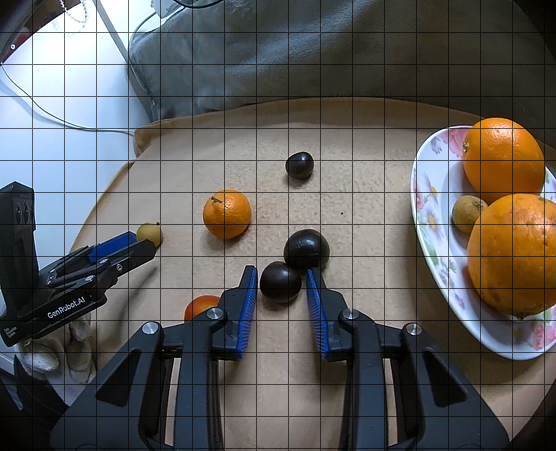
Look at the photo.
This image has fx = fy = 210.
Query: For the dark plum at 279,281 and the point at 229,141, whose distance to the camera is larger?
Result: That would be the point at 229,141.
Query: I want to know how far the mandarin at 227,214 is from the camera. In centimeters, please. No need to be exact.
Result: The depth is 14 cm.
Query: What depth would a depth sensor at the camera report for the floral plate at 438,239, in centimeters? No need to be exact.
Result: Roughly 9 cm from the viewpoint.
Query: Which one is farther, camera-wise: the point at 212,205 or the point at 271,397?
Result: The point at 212,205 is the more distant one.
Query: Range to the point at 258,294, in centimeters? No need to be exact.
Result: The depth is 13 cm.
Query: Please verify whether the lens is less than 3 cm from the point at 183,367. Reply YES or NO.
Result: NO
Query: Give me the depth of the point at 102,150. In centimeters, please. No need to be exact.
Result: Roughly 27 cm.
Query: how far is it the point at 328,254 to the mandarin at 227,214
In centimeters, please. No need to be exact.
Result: Somewhere around 7 cm.
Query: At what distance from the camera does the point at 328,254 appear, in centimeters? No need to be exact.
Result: About 12 cm.
